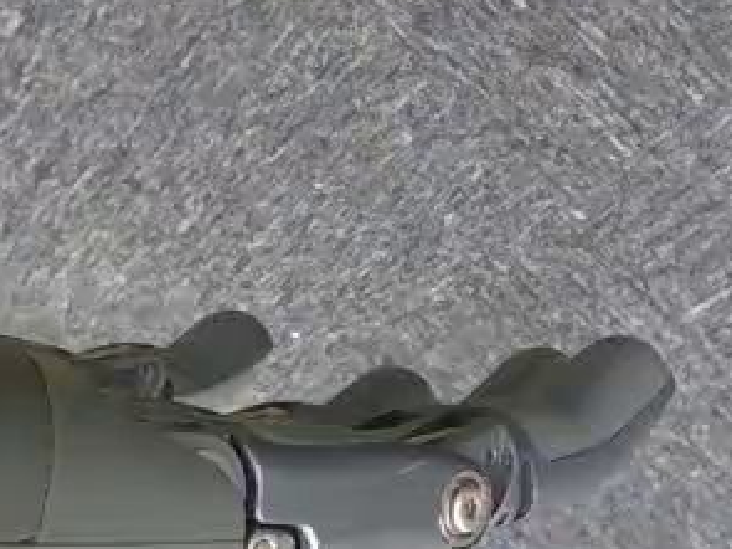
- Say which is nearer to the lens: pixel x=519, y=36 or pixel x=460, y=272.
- pixel x=519, y=36
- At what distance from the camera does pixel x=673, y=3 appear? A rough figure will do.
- approximately 66 centimetres
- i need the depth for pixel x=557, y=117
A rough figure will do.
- approximately 73 centimetres
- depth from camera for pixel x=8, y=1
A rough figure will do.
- approximately 81 centimetres
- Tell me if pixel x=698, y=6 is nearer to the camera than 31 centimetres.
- no
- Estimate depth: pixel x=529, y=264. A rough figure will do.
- approximately 81 centimetres
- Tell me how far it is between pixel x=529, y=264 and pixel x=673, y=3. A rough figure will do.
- approximately 23 centimetres
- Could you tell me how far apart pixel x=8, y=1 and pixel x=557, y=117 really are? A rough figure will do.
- approximately 42 centimetres
